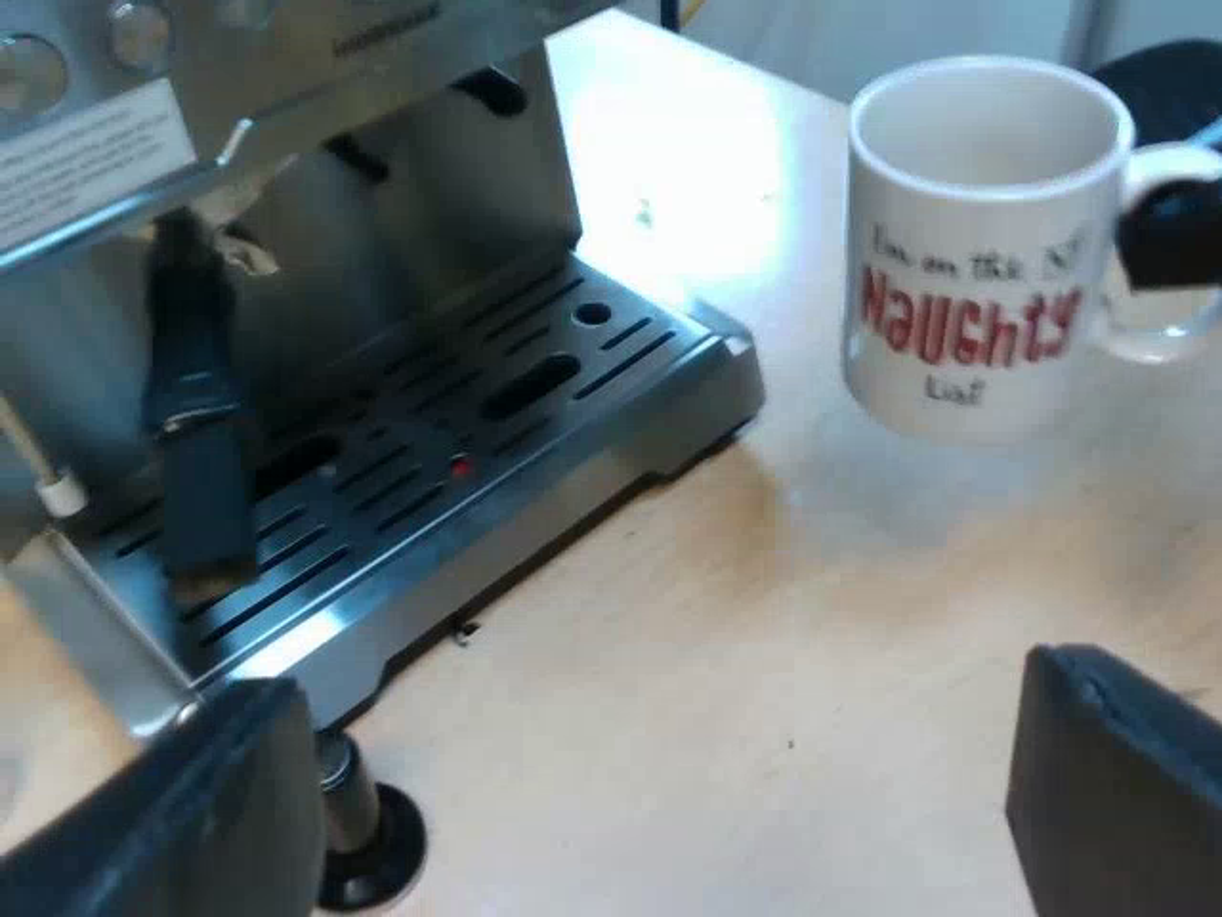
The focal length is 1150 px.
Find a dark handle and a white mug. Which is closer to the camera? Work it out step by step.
Dark handle: pixel (195, 430), depth ≈ 30.4 cm
White mug: pixel (986, 249), depth ≈ 33.5 cm
Comparison: 30.4 < 33.5
Closer: dark handle
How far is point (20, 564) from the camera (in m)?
0.464
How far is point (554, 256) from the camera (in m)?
0.595
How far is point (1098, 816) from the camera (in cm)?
10.1
